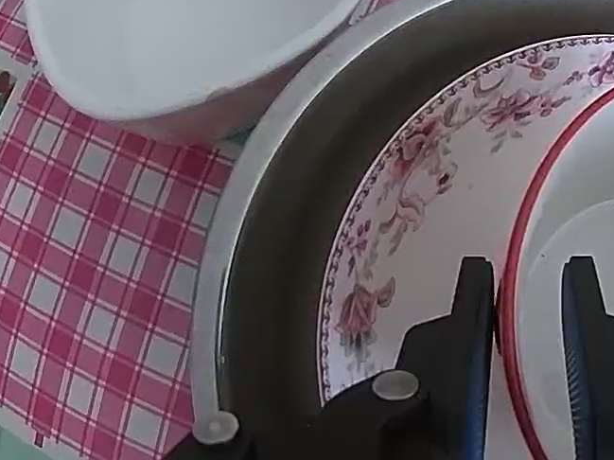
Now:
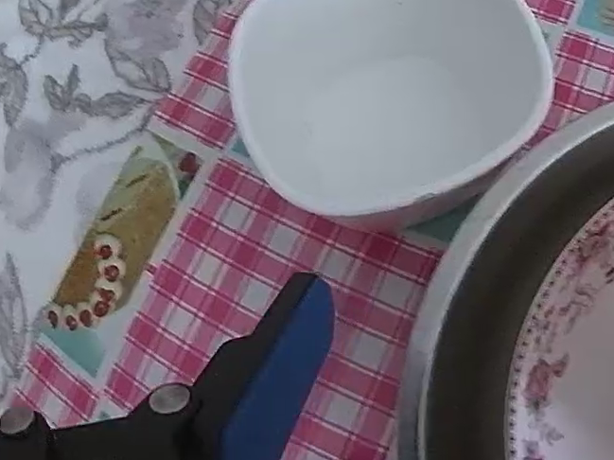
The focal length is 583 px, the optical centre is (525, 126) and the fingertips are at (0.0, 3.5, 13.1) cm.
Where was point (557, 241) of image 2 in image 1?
[375, 142]
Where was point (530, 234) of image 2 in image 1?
[345, 135]
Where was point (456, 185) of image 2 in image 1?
[255, 77]
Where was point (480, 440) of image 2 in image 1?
[292, 383]
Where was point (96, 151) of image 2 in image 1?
out of view
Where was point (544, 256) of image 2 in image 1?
[360, 161]
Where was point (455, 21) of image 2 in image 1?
out of view
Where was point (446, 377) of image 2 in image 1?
[242, 308]
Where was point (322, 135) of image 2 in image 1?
[123, 34]
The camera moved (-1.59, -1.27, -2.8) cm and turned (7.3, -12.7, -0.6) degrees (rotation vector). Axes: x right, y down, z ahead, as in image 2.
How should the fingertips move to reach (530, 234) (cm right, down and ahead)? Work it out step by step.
Same point in image 1: (345, 135)
Lens distortion: too large to triangulate
Estimated depth ≈ 17.4 cm
Right of the camera = (x − centre x) × depth / focal length = (530 − 525) × 17.4 / 583 = 0.1 cm
Down from the camera = (y − centre y) × depth / focal length = (234 − 126) × 17.4 / 583 = 3.2 cm
From the fingertips = (right, down, depth) − fingertips = (0.1, 3.2, 17.4) − (0.0, 3.5, 13.1) = (0.1, -0.3, 4.3) cm
Would closing now pinch that exact spot? no
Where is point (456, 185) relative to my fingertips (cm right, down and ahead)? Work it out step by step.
Same point in image 1: (255, 77)
Lens distortion: too large to triangulate
Estimated depth ≈ 17.6 cm
Right of the camera = (x − centre x) × depth / focal length = (456 − 525) × 17.6 / 583 = -2.1 cm
Down from the camera = (y − centre y) × depth / focal length = (185 − 126) × 17.6 / 583 = 1.8 cm
From the fingertips = (right, down, depth) − fingertips = (-2.1, 1.8, 17.6) − (0.0, 3.5, 13.1) = (-2.1, -1.7, 4.5) cm
Would closing now pinch that exact spot? no
